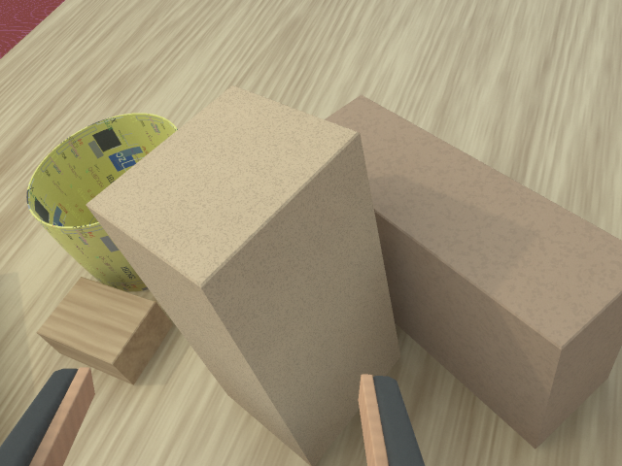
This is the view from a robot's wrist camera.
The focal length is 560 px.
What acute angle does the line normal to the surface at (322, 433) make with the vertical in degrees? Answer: 90
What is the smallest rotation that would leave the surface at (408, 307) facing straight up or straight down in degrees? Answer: 90
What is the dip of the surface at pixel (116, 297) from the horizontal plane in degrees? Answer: 0
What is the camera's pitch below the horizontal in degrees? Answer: 48
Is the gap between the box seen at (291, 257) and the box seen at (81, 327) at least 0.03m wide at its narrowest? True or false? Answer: True
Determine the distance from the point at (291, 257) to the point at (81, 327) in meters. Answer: 0.25
